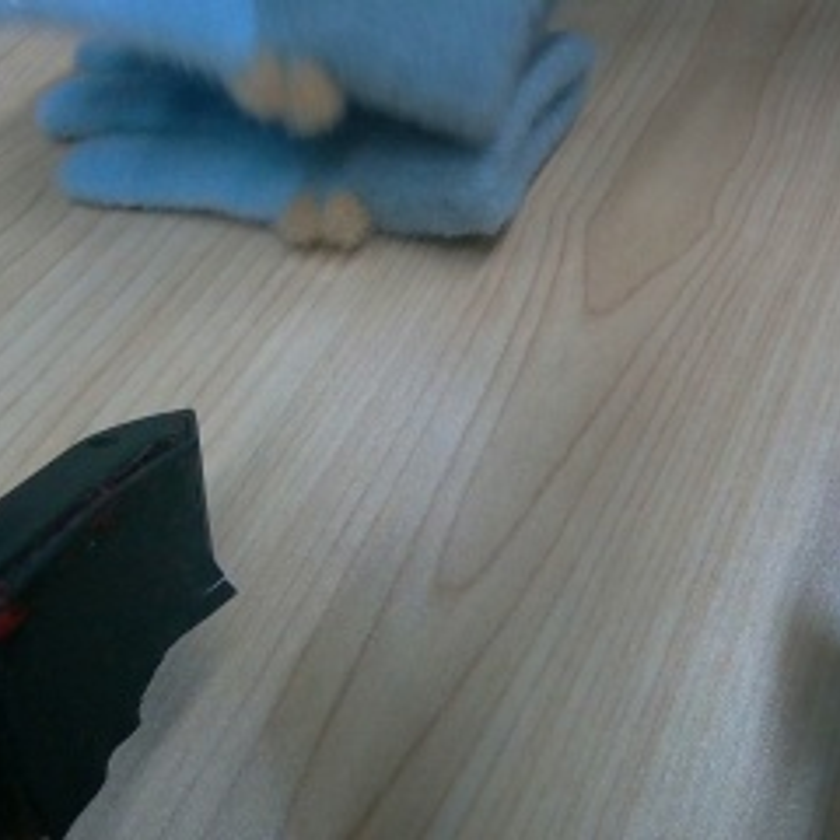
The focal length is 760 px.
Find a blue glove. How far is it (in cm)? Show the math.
Position in the image: (173, 152)
Edges: (72, 147), (558, 140)
Size in the image = √((558 - 72)² + (147 - 140)²) = 486 px
Physical size ≈ 11.0 cm
Distance = focal length × physical size / size in the image = 760 × 11.0 / 486 = 17.2 cm
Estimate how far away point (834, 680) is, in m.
0.104
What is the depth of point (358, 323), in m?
0.144
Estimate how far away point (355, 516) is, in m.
0.122
